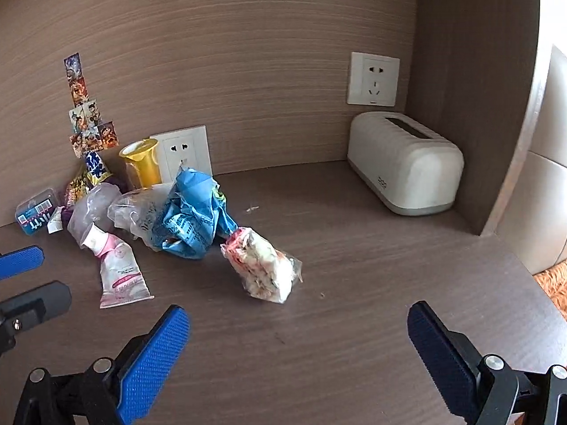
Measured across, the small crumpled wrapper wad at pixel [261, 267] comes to 43 mm.
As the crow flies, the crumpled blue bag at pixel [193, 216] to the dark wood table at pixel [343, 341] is 169 mm.
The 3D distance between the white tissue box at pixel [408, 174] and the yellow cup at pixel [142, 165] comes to 322 mm.
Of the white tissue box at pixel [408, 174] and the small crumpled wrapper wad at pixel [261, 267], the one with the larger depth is the white tissue box.
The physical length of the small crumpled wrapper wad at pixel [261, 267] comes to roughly 67 mm.
